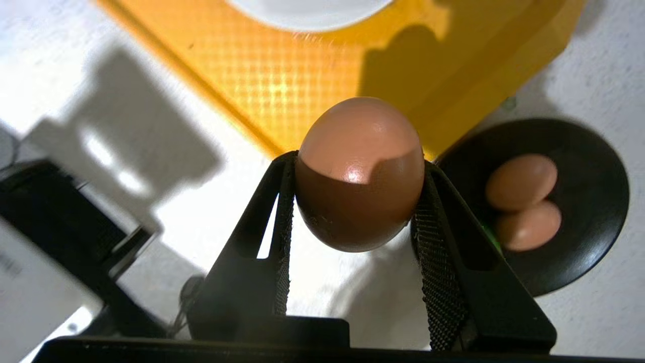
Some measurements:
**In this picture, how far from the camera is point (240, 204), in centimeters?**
34.0 cm.

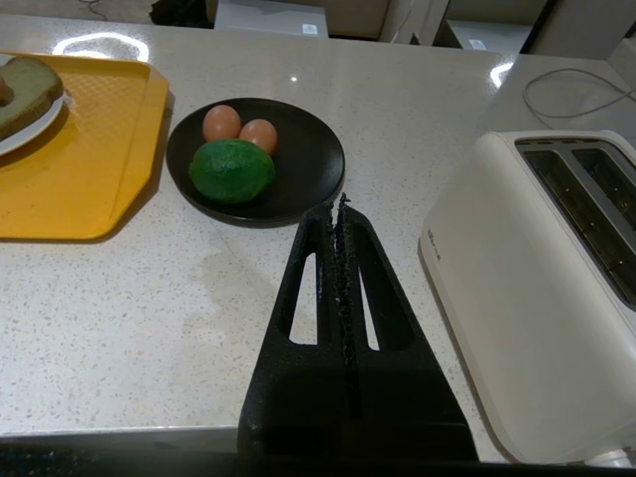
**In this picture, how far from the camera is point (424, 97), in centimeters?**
63.3 cm.

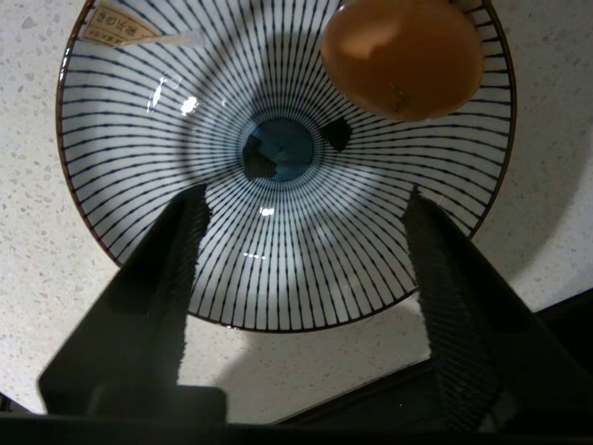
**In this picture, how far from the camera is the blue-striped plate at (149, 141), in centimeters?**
17.0 cm.

